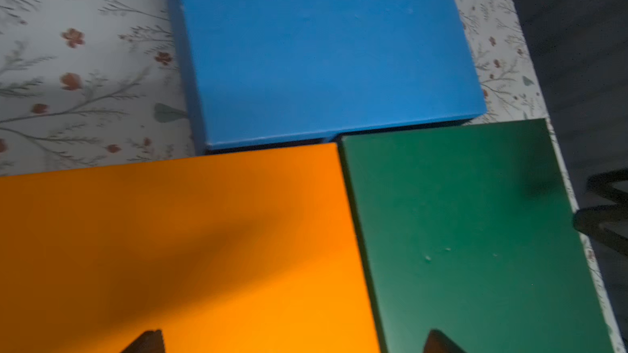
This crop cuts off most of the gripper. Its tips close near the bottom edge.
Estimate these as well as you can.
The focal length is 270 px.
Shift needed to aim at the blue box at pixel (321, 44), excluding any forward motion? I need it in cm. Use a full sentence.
In its own frame, the gripper should go toward the blue box by 2.2 cm right and 8.8 cm up.
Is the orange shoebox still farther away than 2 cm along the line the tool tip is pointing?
yep
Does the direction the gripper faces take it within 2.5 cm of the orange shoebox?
nope
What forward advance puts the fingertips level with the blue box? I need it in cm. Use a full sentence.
To be level with the blue box, the gripper must still advance 14.9 cm.
